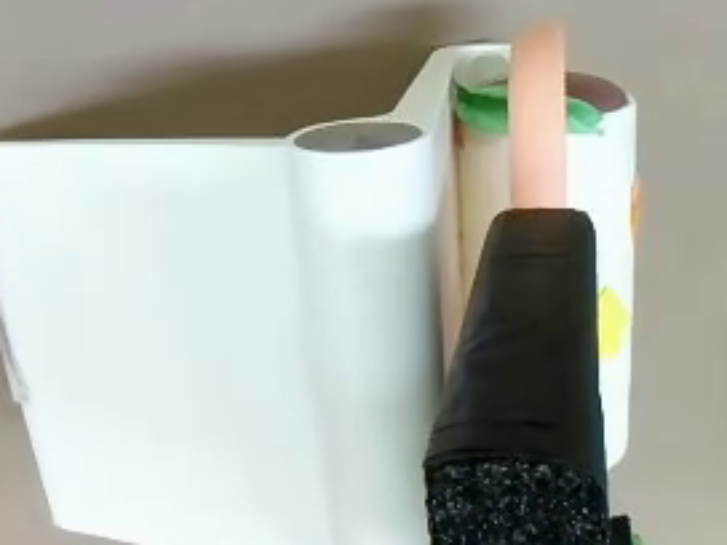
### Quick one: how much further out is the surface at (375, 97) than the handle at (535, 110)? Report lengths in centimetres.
8.6

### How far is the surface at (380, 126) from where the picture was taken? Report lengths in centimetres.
17.5

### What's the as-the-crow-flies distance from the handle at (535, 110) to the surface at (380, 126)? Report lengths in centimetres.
2.8

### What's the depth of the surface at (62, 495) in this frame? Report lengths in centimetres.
24.2

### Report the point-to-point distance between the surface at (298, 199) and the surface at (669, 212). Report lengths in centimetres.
19.3

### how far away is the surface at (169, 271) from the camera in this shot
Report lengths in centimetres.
20.2

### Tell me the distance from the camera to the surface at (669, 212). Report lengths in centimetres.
32.3

